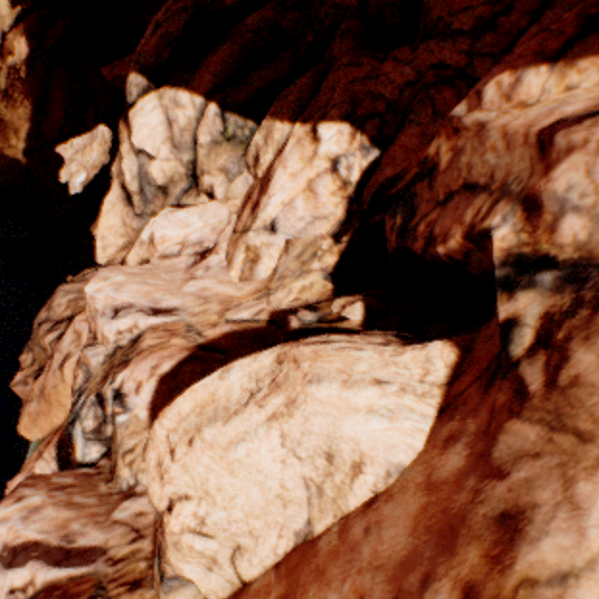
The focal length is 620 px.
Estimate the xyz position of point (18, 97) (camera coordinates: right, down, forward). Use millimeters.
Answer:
(-10825, -7573, 24282)

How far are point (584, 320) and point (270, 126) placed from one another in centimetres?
835

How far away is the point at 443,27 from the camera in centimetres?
1001

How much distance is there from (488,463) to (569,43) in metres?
4.36

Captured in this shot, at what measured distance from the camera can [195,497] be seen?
4.82 m

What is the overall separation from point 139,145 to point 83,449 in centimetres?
643

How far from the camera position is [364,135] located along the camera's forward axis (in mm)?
10239

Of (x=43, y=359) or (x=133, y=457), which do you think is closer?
(x=133, y=457)

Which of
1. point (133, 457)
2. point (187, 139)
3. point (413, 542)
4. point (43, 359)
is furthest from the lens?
point (43, 359)

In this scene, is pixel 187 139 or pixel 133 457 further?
pixel 187 139

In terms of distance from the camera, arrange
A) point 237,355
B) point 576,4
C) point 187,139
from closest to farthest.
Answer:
point 576,4 < point 237,355 < point 187,139

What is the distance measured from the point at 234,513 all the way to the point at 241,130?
9.02 m

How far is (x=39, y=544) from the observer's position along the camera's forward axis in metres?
6.61

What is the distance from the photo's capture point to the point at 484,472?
3796 mm

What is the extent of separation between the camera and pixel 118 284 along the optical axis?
10496mm

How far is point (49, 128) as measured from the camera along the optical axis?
22.7m

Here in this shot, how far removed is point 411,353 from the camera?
5.24 metres

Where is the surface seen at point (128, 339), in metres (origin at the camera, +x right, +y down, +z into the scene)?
(-2.69, 0.67, 9.49)

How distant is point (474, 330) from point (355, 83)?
21.0ft

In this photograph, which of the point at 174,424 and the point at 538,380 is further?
the point at 174,424

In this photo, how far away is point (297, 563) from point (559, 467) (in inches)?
84.9

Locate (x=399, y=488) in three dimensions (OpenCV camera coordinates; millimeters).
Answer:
(709, 1361, 4301)

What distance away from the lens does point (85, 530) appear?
6765mm
